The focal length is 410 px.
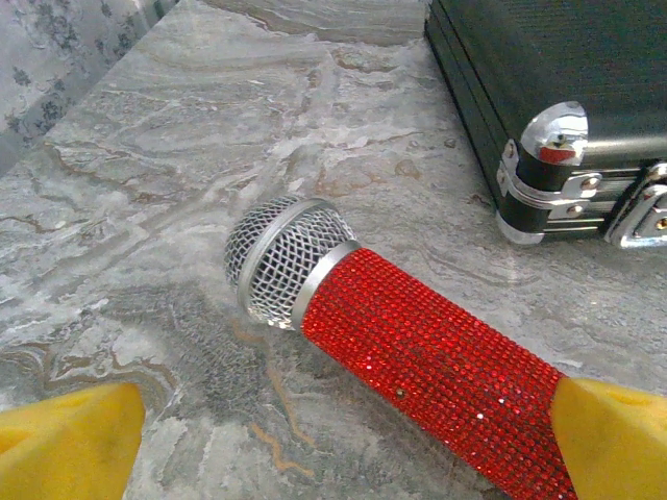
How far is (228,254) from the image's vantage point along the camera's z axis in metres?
0.145

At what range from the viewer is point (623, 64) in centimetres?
15.1

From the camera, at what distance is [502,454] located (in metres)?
0.108

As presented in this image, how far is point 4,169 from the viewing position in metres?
0.286

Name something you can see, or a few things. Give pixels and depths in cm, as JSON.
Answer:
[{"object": "red rhinestone microphone", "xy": [417, 355], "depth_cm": 11.8}]

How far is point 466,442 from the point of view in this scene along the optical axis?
112 millimetres

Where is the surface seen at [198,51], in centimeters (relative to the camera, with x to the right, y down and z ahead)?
(-11.2, -15.9, 32.4)

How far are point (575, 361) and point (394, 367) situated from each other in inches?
3.19

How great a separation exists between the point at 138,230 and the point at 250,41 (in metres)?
0.203

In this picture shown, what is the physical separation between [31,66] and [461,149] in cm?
31.6

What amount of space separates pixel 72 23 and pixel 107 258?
10.03 inches

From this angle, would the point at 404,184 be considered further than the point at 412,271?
Yes

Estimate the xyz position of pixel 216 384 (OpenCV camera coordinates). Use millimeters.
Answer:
(-47, 51, 155)

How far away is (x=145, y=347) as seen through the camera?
0.167 m

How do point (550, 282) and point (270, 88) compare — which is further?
point (270, 88)

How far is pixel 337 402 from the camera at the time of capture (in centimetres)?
14.9

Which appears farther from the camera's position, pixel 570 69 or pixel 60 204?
pixel 60 204

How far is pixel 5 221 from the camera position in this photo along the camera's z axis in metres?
0.218
